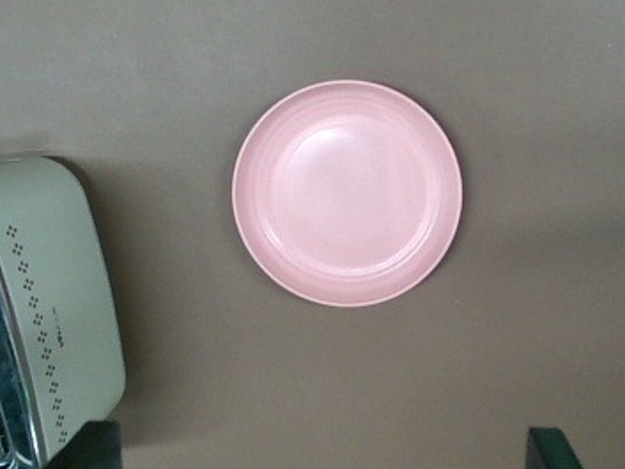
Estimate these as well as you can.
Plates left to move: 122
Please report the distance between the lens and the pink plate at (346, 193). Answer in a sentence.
The distance between the lens and the pink plate at (346, 193) is 24.1 inches.

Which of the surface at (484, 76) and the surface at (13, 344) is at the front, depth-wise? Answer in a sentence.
Comparing the surface at (484, 76) with the surface at (13, 344), the nearer to the camera is the surface at (13, 344).

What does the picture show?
A round pink plate lies on a plain grey-brown surface, with a pale green, metal-trimmed appliance that looks like a toaster partly in view at the left.

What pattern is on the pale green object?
It has a row of small clusters of dark dots along its side.

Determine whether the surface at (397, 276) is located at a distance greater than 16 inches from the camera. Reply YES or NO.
YES

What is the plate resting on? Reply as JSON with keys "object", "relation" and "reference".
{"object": "plate", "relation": "on", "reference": "flat grey-brown surface"}

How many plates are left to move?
There are 122 plates left to move.

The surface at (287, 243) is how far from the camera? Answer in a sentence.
The distance between the lens and the surface at (287, 243) is 24.5 inches.

